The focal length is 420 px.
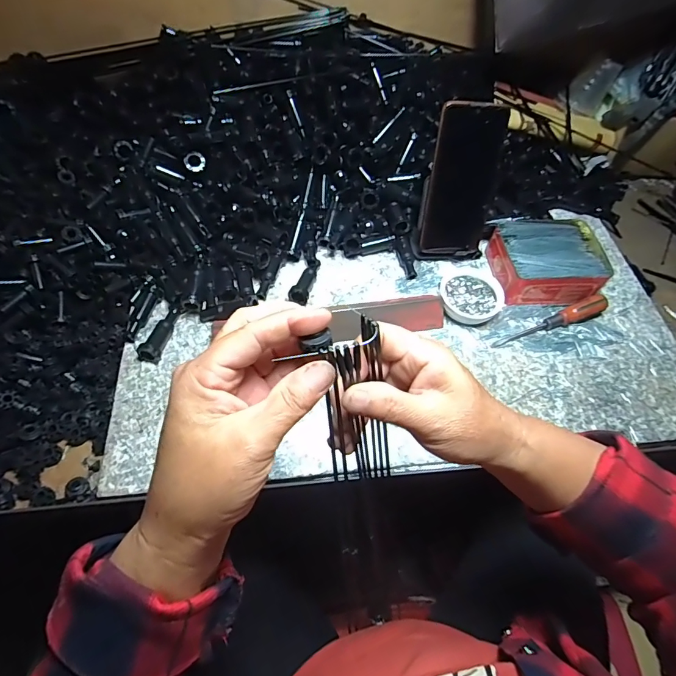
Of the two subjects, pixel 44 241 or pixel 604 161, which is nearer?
pixel 44 241

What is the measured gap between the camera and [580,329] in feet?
1.675

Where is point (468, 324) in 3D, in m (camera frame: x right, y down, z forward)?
(0.156, -0.016, 0.505)

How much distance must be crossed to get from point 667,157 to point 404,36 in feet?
1.507

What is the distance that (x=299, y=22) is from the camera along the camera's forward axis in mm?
603

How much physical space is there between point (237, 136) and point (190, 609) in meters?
0.525

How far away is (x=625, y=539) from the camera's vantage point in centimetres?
28.8

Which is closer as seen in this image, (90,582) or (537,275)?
(90,582)

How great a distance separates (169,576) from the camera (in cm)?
20.4

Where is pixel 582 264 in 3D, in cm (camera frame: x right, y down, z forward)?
(29.6, -8.9, 51.3)

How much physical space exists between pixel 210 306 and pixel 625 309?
511mm

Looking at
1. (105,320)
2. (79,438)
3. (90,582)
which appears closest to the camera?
(90,582)

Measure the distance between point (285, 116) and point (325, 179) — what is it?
97 millimetres

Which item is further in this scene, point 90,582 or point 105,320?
point 105,320

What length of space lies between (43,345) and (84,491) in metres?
0.165

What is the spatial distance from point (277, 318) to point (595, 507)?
243mm

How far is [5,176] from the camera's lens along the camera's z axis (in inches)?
20.16

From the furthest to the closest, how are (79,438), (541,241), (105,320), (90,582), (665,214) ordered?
(665,214)
(541,241)
(105,320)
(79,438)
(90,582)

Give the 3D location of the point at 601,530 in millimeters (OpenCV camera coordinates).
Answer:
(180, 132, 289)

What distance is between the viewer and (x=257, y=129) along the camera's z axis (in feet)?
1.849

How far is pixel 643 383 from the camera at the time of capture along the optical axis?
47.4cm

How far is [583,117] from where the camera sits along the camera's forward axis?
681 millimetres

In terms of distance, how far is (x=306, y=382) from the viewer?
217 mm
